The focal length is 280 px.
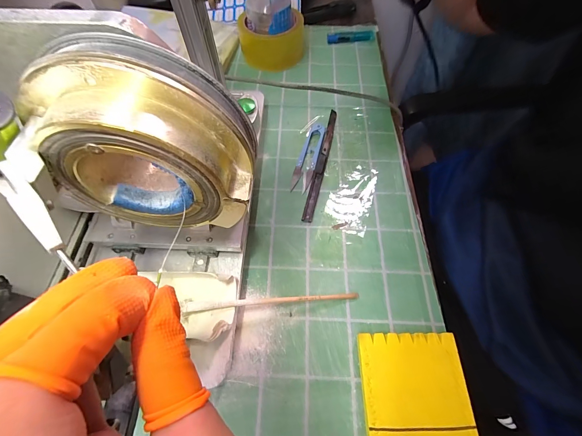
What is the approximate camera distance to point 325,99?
0.40m

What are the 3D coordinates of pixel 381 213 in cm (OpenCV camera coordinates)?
(10.3, -0.6, 31.9)

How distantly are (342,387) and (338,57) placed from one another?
455 millimetres

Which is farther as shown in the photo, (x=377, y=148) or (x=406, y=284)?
(x=377, y=148)

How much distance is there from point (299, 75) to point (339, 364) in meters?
0.40

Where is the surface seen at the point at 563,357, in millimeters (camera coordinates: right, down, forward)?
(244, 125, 253)

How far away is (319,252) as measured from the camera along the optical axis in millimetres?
295

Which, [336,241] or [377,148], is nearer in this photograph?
[336,241]

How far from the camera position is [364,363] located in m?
0.23

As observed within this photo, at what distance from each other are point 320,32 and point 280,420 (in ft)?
1.81

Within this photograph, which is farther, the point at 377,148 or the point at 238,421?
the point at 377,148

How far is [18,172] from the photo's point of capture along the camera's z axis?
126mm

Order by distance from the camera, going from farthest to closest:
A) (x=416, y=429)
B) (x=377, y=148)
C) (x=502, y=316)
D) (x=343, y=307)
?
(x=377, y=148) → (x=502, y=316) → (x=343, y=307) → (x=416, y=429)

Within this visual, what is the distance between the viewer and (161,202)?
0.591ft

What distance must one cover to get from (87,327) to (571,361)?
1.192ft

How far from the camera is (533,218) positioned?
0.948ft

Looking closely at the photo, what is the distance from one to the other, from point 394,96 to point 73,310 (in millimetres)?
753

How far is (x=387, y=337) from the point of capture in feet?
0.80

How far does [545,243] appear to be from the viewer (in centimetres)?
27.4

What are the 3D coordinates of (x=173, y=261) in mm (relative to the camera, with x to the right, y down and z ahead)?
(-114, 43, 272)

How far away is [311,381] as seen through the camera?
239 mm

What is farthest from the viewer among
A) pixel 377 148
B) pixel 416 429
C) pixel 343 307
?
pixel 377 148

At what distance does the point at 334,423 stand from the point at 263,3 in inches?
18.62
